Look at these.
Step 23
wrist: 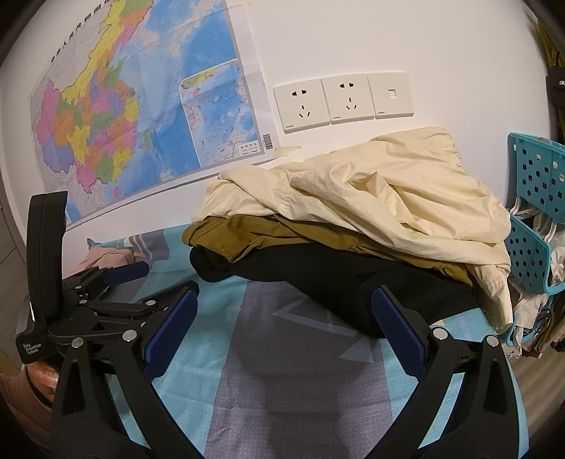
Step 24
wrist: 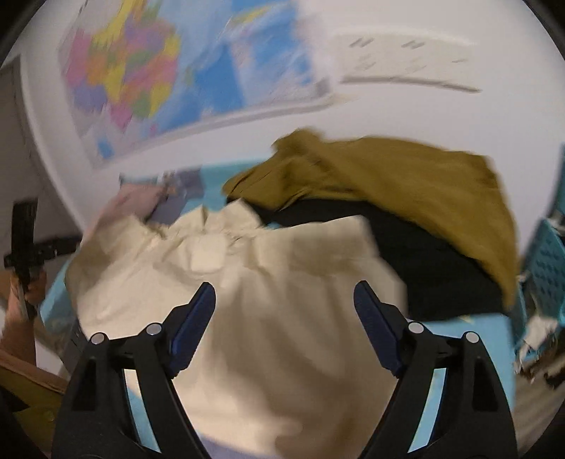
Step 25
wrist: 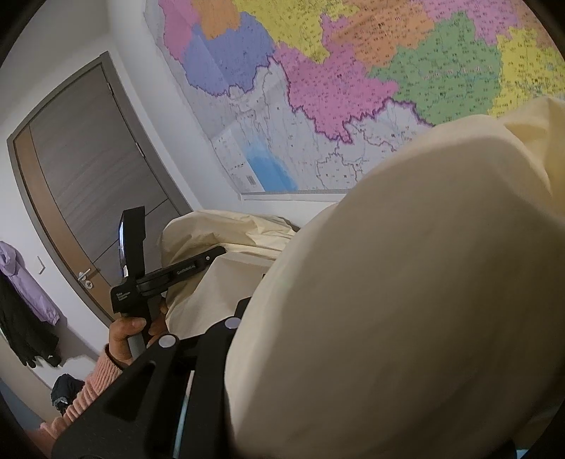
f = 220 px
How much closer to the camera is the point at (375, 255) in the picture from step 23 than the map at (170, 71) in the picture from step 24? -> 83 mm
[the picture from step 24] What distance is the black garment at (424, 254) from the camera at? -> 184 mm
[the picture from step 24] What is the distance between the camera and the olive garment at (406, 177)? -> 204 mm
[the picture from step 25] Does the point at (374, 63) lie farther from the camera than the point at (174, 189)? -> no
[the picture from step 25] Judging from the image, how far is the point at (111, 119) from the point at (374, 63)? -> 1462 mm
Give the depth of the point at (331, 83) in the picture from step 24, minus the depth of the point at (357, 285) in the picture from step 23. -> 80 mm
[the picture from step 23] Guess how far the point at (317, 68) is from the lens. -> 306 mm
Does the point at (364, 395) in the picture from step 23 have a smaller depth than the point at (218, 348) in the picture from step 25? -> no
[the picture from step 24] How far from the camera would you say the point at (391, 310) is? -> 80 mm
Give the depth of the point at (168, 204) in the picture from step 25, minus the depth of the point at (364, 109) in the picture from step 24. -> 882 mm
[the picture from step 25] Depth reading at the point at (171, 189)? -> 1181 mm
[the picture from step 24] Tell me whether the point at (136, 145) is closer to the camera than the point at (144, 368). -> no
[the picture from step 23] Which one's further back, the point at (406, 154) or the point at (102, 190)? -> the point at (102, 190)
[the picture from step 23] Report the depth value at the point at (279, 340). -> 224 mm
